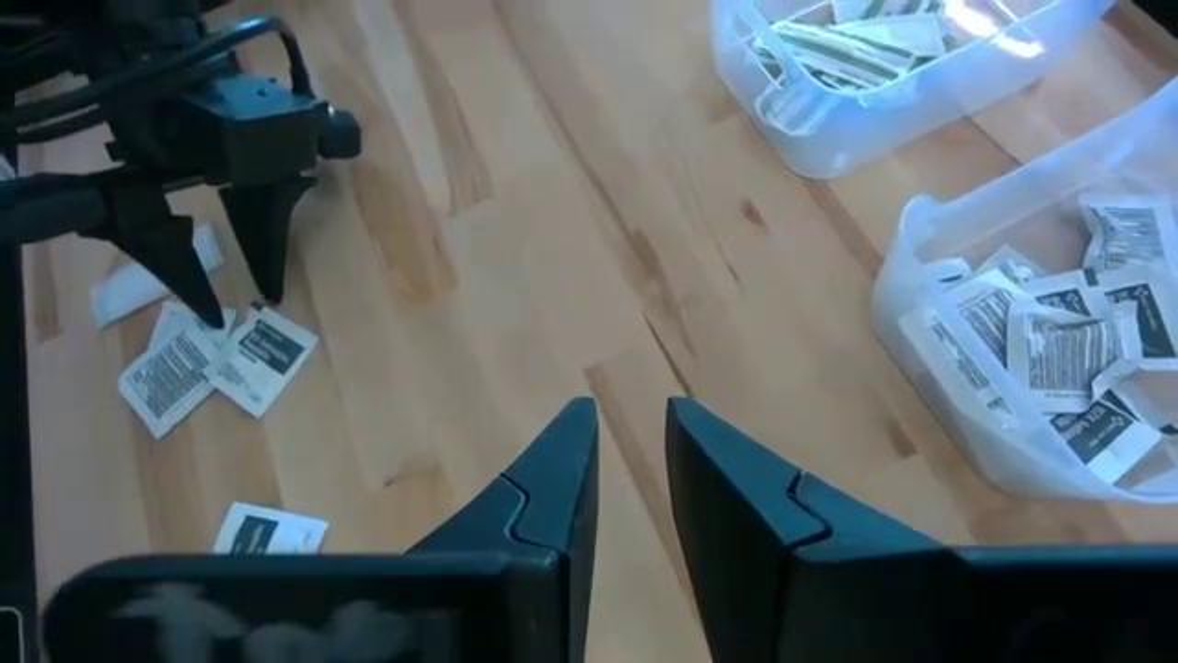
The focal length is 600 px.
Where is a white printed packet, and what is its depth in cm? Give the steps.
Pixel: (267, 348)
Endpoints: (230, 399), (288, 320)
Apparent size = √((288 − 230)² + (399 − 320)²) = 98 px
Actual size ≈ 5.5 cm
Depth = focal length × actual size ÷ apparent size = 600 × 5.5 ÷ 98 = 33.7 cm
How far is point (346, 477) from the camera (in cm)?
32.2
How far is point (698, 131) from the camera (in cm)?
37.5
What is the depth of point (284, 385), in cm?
34.6
